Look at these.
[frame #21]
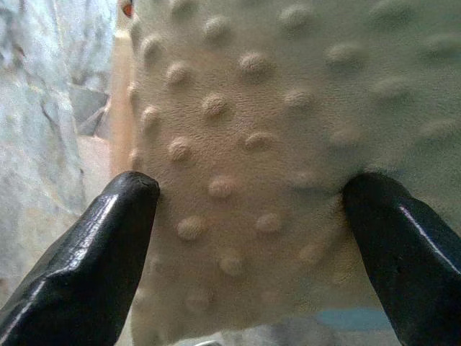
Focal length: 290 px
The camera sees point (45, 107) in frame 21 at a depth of 24.5 inches.
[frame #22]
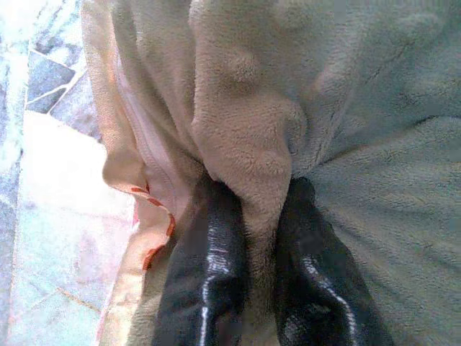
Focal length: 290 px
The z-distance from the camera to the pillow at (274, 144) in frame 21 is 3.7 inches.
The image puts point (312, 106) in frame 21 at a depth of 3.6 inches.
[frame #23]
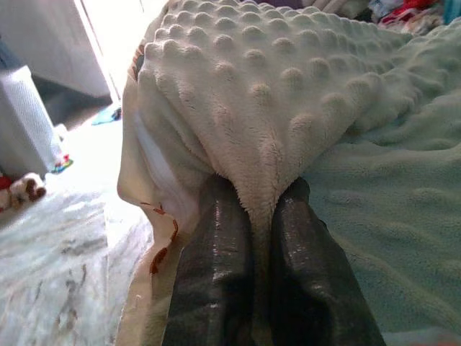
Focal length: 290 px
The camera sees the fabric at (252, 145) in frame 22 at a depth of 2.7 inches.
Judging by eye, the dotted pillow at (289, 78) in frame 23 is 3.9 inches from the camera.
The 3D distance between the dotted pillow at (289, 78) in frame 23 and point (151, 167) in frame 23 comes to 2.5 inches.
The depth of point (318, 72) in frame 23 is 4.2 inches.
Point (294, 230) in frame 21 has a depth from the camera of 3.8 inches.
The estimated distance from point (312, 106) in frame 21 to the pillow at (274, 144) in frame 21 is 0.7 inches.
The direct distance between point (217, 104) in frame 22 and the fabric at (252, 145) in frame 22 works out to 0.5 inches.
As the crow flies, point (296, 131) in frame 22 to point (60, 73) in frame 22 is 23.4 inches.
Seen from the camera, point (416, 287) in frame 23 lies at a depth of 3.1 inches.
